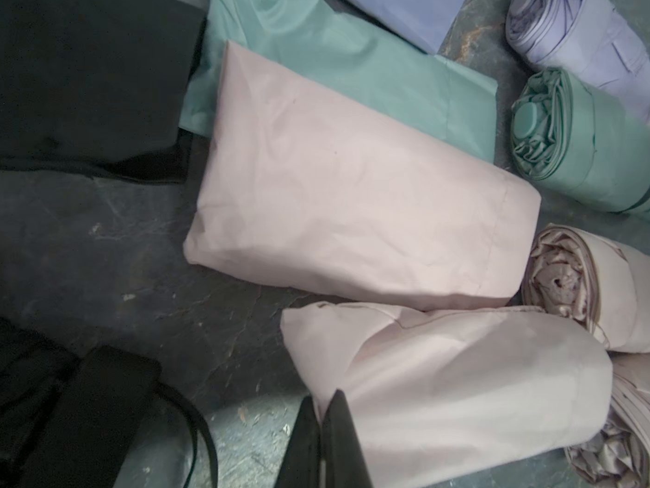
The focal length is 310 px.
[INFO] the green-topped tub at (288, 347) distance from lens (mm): Green-topped tub not found
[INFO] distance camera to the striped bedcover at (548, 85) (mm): Can't see any striped bedcover
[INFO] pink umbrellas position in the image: (621, 291)
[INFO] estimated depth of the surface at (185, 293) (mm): 130
